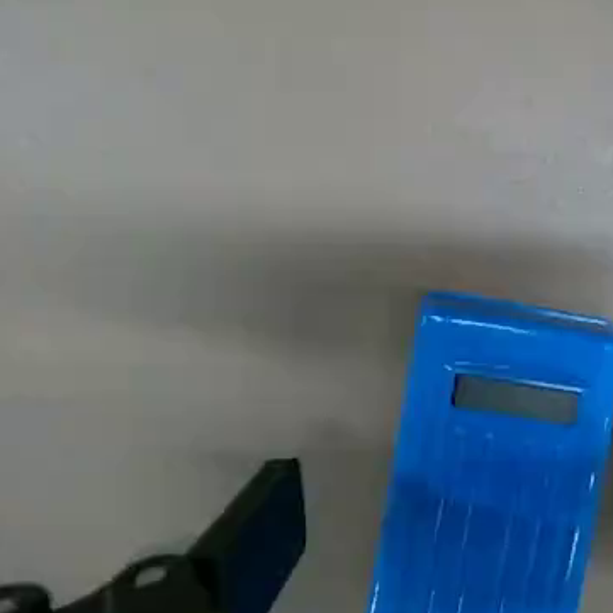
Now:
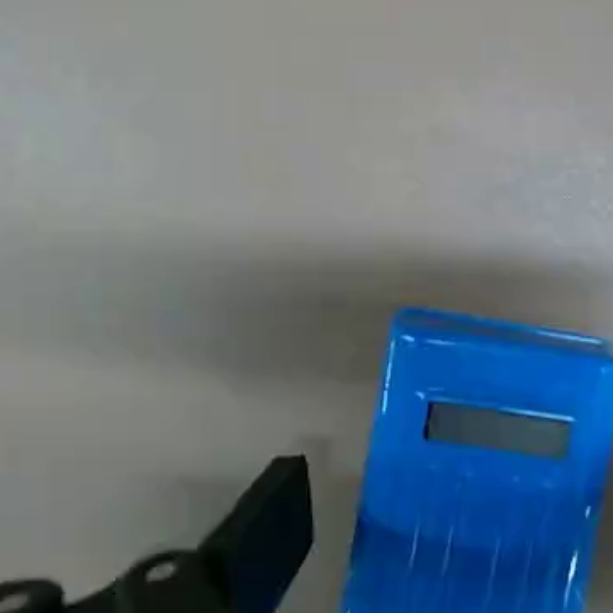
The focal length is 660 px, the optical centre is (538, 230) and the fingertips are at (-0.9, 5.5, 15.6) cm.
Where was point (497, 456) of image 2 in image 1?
[514, 423]
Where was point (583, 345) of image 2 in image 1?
[590, 325]
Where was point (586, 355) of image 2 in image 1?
[594, 335]
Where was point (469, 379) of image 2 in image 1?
[490, 354]
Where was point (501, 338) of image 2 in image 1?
[518, 319]
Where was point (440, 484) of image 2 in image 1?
[464, 448]
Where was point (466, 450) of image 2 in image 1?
[487, 417]
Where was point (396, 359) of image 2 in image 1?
[423, 336]
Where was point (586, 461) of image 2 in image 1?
[592, 429]
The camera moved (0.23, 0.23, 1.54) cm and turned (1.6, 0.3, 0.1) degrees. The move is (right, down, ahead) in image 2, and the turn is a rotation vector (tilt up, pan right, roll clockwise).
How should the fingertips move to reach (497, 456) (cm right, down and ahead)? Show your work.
Same point in image 1: (514, 423)
Lens distortion: small
Corrected for the turn = (514, 423) rotated by (-1.6, -0.3, -0.1) degrees = (511, 443)
Parallax in x = 511 - 497 = 14 px
Pixels from centre = 511 - 538 = -27 px
Depth = (focal length * move right - pixels from centre * move ahead) / parallax = (660 * 0.23 - (-27) * 1.54) / 14 = (151.8 - (-41.58)) / 14 = 193.38 / 14 = 13.8 cm
Right of the camera = (x - centre x) * depth / focal length = (497 - 538) * 13.8 / 660 = -0.9 cm
Down from the camera = (y - centre y) * depth / focal length = (456 - 230) * 13.8 / 660 = 4.7 cm
From the fingertips = (right, down, depth) - fingertips = (-0.9, 4.7, 13.8) - (-0.9, 5.5, 15.6) = (0.0, -0.8, -1.8) cm
Between the fingers? yes
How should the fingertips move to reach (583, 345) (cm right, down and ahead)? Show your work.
Same point in image 1: (590, 325)
Lens distortion: small
Corrected for the turn = (590, 325) rotated by (-1.6, -0.3, -0.1) degrees = (587, 344)
Parallax in x = 587 - 583 = 4 px, too small to triangulate
Estimated depth ≈ 15.4 cm
Right of the camera = (x - centre x) * depth / focal length = (583 - 538) * 15.4 / 660 = 1.1 cm
Down from the camera = (y - centre y) * depth / focal length = (345 - 230) * 15.4 / 660 = 2.7 cm
From the fingertips = (right, down, depth) - fingertips = (1.1, 2.7, 15.4) - (-0.9, 5.5, 15.6) = (2.0, -2.8, -0.2) cm
Between the fingers? no
